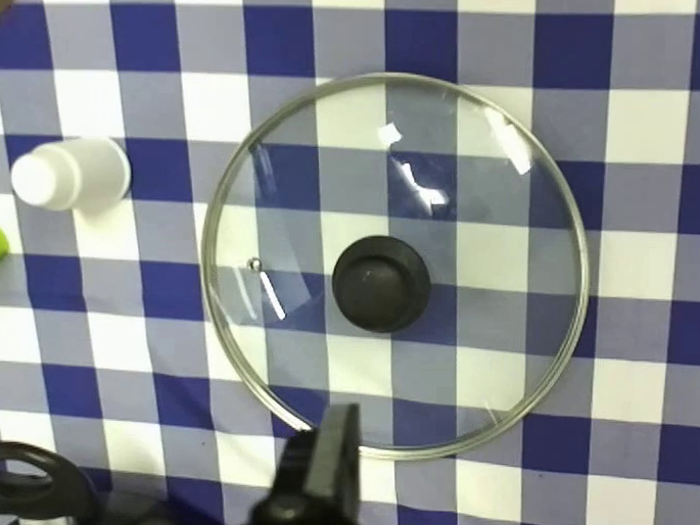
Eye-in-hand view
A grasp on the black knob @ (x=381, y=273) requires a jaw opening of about 5.6 centimeters.
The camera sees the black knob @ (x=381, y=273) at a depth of 41.9 centimeters.
